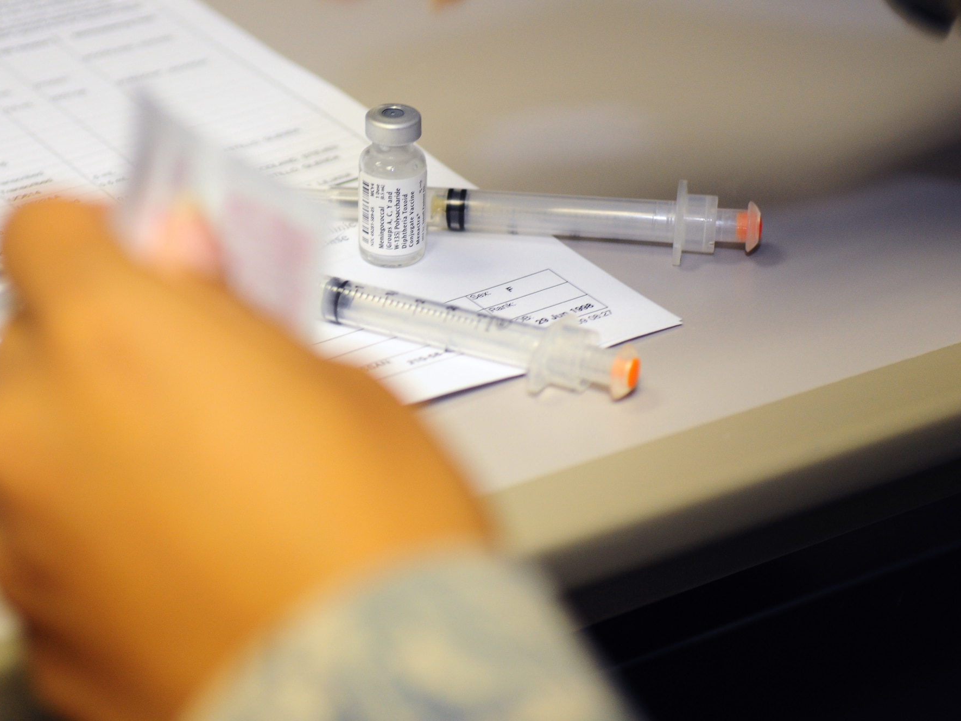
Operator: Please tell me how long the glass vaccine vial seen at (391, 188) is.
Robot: Approximately 0.035 meters.
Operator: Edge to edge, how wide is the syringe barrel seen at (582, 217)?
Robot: Approximately 0.009 meters.
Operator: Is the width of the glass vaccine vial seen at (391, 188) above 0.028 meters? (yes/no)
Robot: No.
